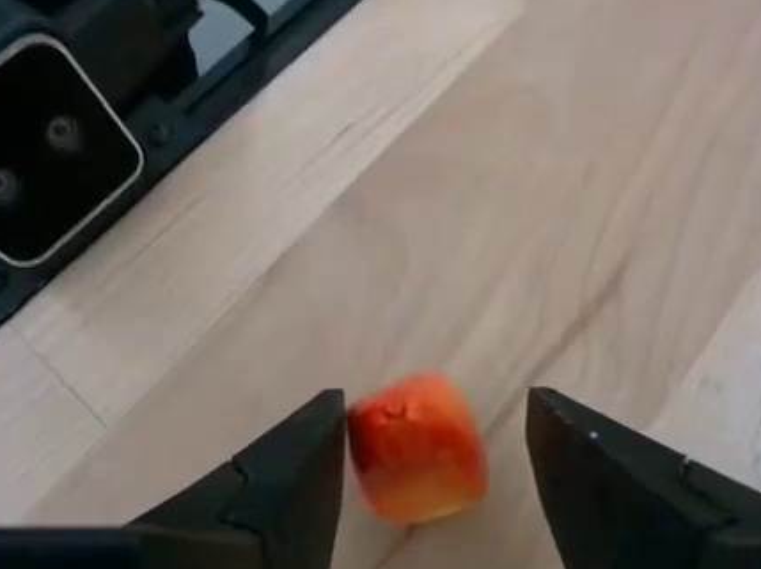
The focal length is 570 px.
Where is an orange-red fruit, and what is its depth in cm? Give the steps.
Location: (417, 447)
Edges: (357, 476), (476, 426)
Size in pixels = √((476 − 357)² + (476 − 426)²) = 129 px
Actual size ≈ 2.3 cm
Depth = focal length × actual size / size in pixels = 570 × 2.3 / 129 = 10.2 cm
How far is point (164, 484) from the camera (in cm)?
12.8
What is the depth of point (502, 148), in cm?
15.5
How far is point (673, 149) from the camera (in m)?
0.150
